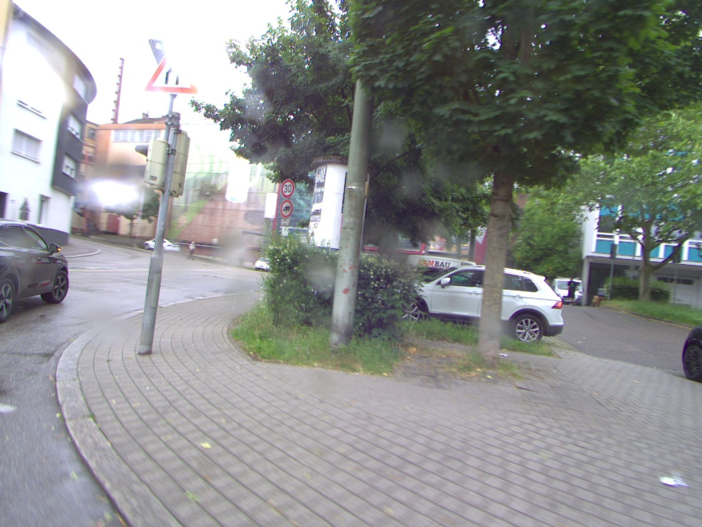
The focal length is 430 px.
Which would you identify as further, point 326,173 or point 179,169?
point 326,173

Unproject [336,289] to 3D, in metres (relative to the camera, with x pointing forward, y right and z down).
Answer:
(6.13, -0.21, 0.36)

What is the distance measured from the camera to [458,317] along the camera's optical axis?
9.95 m

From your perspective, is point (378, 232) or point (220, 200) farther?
point (220, 200)

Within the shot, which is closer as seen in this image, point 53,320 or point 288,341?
point 288,341

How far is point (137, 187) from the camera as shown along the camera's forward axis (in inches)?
2175

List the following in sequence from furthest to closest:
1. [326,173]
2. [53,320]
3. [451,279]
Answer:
[451,279]
[326,173]
[53,320]

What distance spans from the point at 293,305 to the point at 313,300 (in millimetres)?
363

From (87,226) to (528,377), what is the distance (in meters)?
70.4

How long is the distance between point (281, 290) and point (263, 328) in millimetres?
806

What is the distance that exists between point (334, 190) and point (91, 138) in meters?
70.7

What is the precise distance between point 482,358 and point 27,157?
102 feet

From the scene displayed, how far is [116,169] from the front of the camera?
64.7 m

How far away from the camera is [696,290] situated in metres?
36.4

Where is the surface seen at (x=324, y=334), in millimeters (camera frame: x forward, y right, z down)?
(6787, -422, 1079)

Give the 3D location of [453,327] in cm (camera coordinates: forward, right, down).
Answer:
(934, 221, 134)

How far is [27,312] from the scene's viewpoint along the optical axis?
26.0ft

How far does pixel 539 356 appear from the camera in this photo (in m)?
8.18

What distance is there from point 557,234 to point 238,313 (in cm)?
3677

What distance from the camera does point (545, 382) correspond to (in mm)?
6105

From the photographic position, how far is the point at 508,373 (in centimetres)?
588

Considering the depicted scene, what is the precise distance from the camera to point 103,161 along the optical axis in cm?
6535

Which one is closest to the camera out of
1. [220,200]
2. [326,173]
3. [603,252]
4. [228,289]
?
[326,173]
